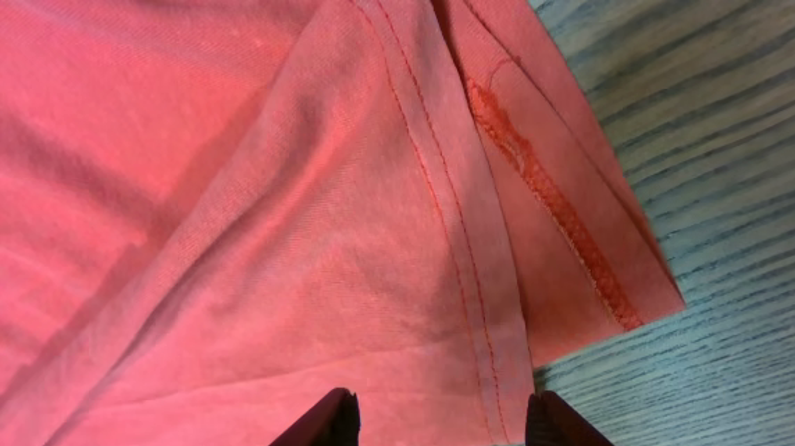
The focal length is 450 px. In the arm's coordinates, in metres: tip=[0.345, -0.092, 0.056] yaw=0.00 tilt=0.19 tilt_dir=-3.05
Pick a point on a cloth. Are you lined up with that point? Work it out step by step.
Cloth: at (320, 209)
Going straight down, the gripper lands at: (477, 273)
Error right in the picture ≈ -0.054 m
Error up in the picture ≈ 0.019 m
Picture right, in the arm's axes = (cos(yaw), sin(yaw)) = (cos(0.00), sin(0.00)) = (1.000, 0.000)
Picture up, in the arm's axes = (-sin(yaw), cos(yaw)) = (0.000, 1.000)
Move = error right * picture right + error up * picture up = -0.054 * (1.000, 0.000) + 0.019 * (0.000, 1.000) = (-0.054, 0.019) m
New position = tip + move = (0.345, -0.092) + (-0.054, 0.019) = (0.291, -0.073) m
Distance to move = sqrt((-0.054)^2 + 0.019^2) = 0.057 m
Lined up (within 0.02 m)? 0.057 >= 0.02, so no
